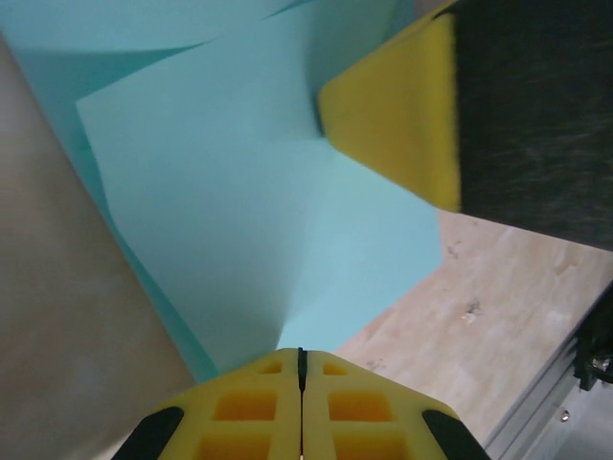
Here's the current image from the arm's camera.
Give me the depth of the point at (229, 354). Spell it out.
ten centimetres
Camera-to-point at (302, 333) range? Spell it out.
eleven centimetres
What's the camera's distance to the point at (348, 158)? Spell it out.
eleven centimetres
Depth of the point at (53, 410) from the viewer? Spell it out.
eight centimetres
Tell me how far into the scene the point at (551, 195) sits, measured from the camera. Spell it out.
six centimetres
